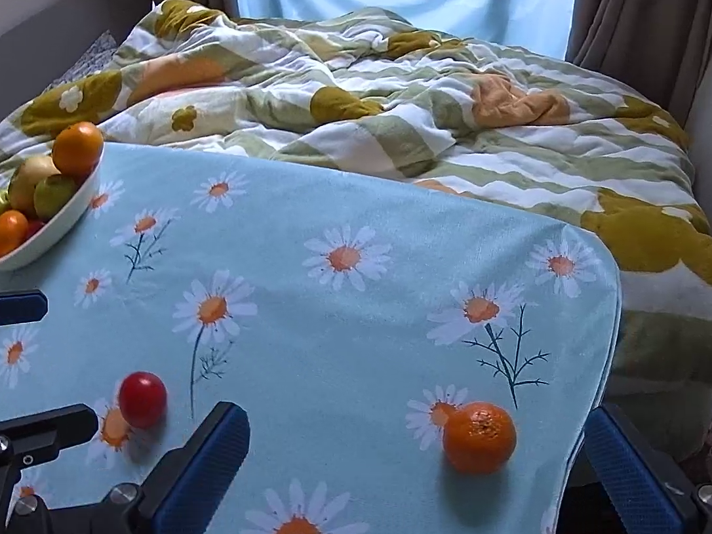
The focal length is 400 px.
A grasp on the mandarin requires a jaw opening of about 3.5 cm.
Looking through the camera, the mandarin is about 17.3 cm away.
